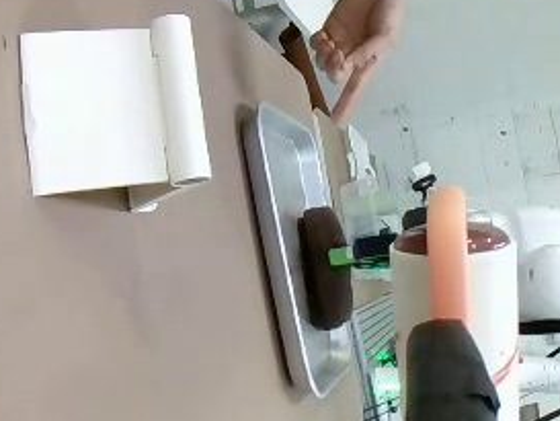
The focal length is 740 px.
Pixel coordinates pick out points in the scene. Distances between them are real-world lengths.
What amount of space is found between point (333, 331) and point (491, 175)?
291.0 centimetres

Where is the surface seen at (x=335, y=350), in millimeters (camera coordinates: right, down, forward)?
(79, 201, 1065)

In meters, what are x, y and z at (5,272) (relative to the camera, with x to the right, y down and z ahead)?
(-0.150, 0.030, 0.387)

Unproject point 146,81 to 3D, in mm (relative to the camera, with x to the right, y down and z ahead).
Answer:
(-86, -83, 467)

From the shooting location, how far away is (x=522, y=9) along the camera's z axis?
3708 millimetres

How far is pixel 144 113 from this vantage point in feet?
1.52

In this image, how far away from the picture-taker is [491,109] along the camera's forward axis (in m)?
3.77

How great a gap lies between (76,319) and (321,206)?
60.9 cm

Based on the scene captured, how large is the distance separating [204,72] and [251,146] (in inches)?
4.37

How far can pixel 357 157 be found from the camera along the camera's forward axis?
105.04 inches

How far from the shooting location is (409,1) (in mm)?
3892

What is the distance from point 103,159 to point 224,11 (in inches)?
19.18

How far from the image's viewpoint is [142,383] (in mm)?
513

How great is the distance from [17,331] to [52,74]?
15.7cm

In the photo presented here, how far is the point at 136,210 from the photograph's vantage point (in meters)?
0.56

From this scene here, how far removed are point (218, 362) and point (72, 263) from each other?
0.779 feet

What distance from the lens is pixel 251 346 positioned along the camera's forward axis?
0.75 metres

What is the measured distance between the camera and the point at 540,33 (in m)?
3.68
